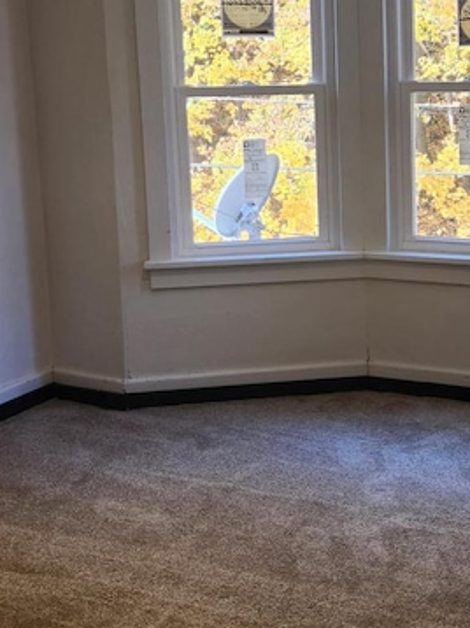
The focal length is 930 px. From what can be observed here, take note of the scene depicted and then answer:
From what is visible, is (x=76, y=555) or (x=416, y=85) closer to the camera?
(x=76, y=555)

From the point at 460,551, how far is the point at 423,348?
5.03ft

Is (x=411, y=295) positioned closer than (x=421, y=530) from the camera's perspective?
No

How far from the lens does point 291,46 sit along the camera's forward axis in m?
4.22

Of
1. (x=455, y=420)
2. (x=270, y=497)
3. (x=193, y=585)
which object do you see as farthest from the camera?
(x=455, y=420)

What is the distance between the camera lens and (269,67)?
424 cm

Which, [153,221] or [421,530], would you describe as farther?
[153,221]

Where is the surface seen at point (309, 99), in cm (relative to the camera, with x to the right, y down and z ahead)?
(35, -101, 428)

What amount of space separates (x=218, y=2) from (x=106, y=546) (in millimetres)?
2399

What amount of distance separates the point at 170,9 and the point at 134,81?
37cm

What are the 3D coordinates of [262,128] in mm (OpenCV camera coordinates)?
(127, -869, 4309)

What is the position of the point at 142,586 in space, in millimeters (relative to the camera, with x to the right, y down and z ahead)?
(-264, 809, 2971)

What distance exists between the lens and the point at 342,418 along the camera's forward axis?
4220 millimetres

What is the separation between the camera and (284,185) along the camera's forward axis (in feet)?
14.4

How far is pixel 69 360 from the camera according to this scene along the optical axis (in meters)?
4.67

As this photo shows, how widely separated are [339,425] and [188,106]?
1.60 metres

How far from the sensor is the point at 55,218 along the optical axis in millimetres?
4534

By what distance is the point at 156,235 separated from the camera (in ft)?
14.3

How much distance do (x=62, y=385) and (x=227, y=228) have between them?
1111 mm

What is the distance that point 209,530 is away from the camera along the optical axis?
129 inches

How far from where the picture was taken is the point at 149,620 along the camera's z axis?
279cm

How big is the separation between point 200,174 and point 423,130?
107 centimetres

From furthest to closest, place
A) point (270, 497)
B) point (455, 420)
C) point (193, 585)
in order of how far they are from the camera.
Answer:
1. point (455, 420)
2. point (270, 497)
3. point (193, 585)
